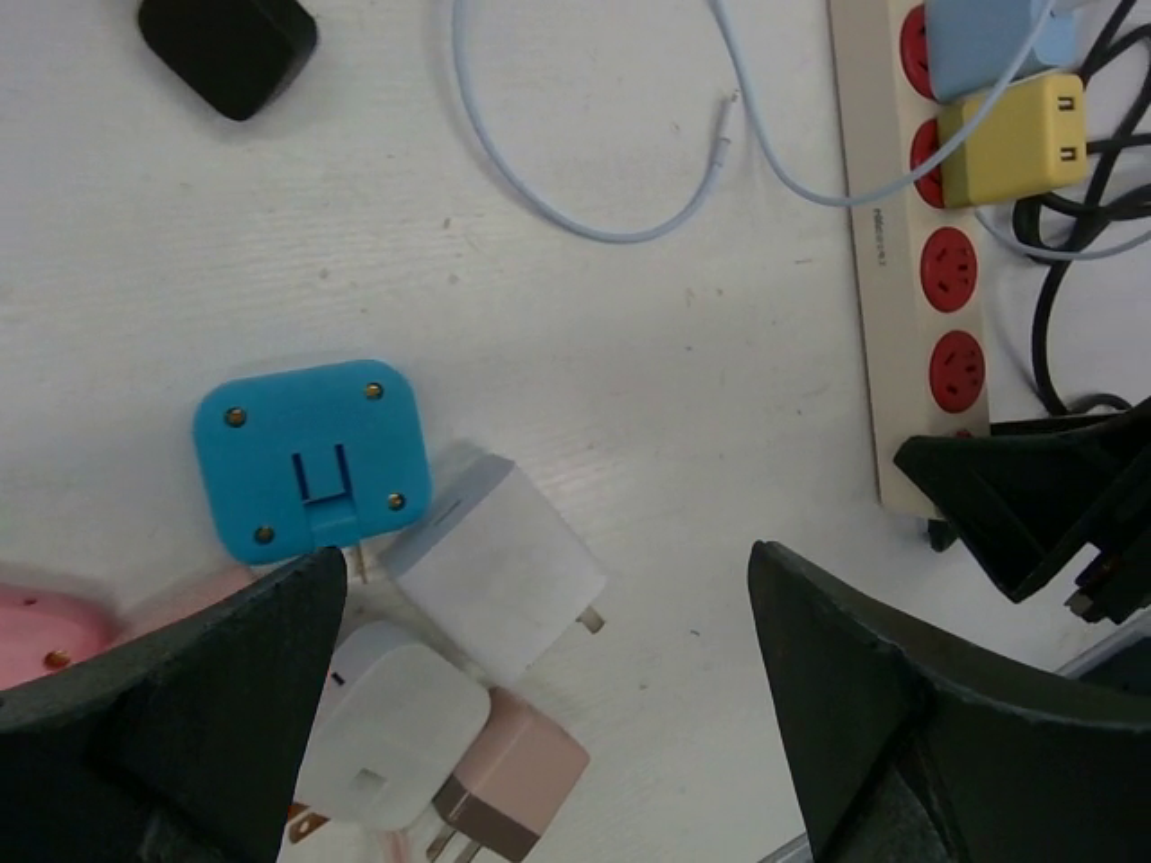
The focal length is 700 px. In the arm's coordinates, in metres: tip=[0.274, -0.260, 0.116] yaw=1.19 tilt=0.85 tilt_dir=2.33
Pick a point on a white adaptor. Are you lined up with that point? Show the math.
White adaptor: pixel (493, 565)
Where the gripper would land if lowered straight down: (440, 488)
Error right in the picture ≈ 0.013 m
Error up in the picture ≈ -0.024 m
Picture right, in the arm's axes = (cos(yaw), sin(yaw)) = (cos(1.19), sin(1.19)) = (0.372, 0.928)
Picture up, in the arm's axes = (-sin(yaw), cos(yaw)) = (-0.928, 0.372)
Move = error right × picture right + error up × picture up = 0.013 × (0.372, 0.928) + (-0.024) × (-0.928, 0.372) = (0.027, 0.003) m
New position = tip + move = (0.274, -0.260) + (0.027, 0.003) = (0.301, -0.257) m
Length of the move = √(0.027² + 0.003²) = 0.027 m
Lined up (within 0.02 m)? 0.027 ≥ 0.02, so no
